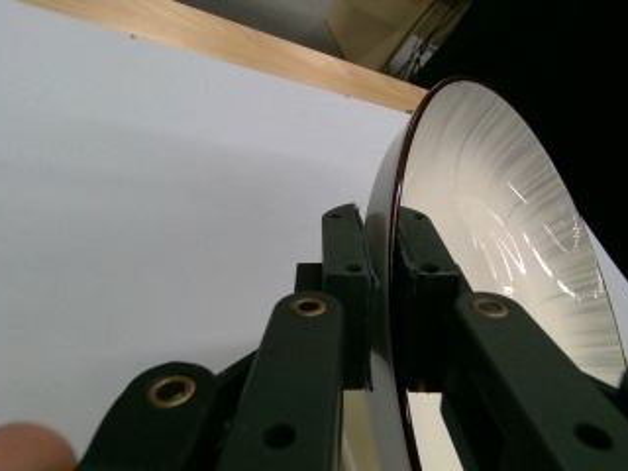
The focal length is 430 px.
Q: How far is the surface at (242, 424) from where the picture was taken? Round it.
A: ~5 cm.
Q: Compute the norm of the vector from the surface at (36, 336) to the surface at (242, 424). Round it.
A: ~15 cm.
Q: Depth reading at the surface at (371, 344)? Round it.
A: ~9 cm.
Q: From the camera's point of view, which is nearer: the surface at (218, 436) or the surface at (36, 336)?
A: The surface at (218, 436).
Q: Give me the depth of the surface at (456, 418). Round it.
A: ~7 cm.
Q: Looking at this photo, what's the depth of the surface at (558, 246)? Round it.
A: ~21 cm.
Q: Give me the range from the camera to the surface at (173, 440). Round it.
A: ~5 cm.
